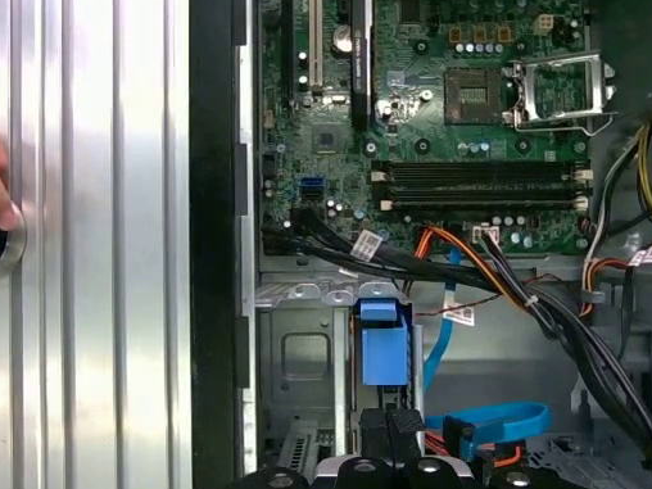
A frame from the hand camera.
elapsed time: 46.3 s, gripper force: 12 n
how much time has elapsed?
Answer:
46.3 s have elapsed.
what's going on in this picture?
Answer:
it's a view from above into an opened desktop computer case, with a green circuit board, bundled cables and blue plastic parts, next to a ridged shiny metal surface where someone's fingers are just visible.
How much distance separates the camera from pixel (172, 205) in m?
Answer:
0.402 m
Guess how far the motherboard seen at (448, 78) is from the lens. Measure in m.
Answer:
0.371 m
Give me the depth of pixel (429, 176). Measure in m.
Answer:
0.363 m
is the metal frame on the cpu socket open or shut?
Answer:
it's swung open, off to the right of the socket.
